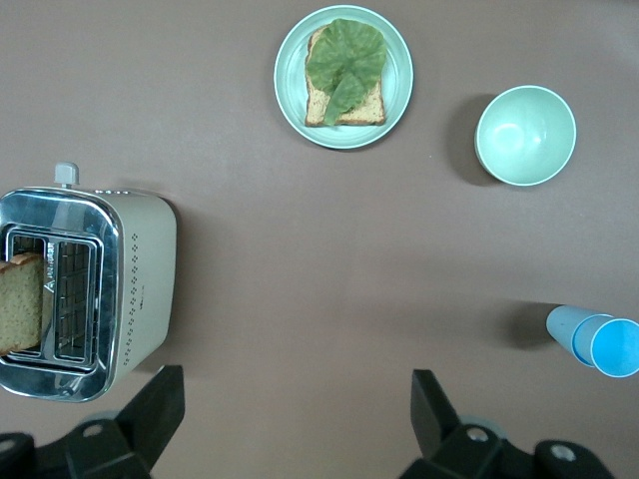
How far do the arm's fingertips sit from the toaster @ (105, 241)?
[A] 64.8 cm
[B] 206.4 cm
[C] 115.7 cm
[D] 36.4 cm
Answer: D
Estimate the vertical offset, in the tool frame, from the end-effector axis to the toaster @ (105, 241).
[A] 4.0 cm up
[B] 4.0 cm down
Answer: A
